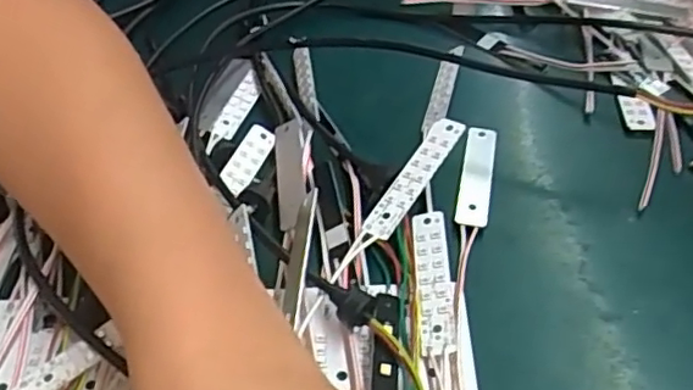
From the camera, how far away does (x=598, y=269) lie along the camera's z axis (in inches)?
10.26

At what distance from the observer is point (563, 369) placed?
0.772 ft

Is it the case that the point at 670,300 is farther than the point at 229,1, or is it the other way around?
the point at 229,1

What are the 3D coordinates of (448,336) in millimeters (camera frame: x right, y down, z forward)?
(34, 48, 238)

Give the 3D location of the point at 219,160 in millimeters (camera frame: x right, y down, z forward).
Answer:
(-53, -14, 295)

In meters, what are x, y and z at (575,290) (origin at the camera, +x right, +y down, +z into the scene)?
(0.082, 0.034, 0.254)

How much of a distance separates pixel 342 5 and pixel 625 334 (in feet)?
0.761

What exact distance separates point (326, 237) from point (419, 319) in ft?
0.158

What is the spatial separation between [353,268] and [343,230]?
1.7cm

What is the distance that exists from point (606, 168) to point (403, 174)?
9.0 centimetres

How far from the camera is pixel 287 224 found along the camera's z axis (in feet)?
0.906

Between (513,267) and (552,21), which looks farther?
(552,21)

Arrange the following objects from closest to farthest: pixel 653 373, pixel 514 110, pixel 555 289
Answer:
pixel 653 373
pixel 555 289
pixel 514 110

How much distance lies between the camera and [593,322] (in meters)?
0.245

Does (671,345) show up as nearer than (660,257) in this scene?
Yes

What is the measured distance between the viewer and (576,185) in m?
0.294

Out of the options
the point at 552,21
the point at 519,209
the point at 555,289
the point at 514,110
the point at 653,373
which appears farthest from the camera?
the point at 552,21

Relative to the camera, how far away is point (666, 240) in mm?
268

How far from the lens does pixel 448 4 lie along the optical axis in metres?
0.380

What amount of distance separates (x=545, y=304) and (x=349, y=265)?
2.79 inches

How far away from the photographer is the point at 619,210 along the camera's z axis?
0.277m

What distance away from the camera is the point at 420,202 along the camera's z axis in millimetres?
276

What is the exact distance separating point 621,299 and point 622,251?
0.072 feet
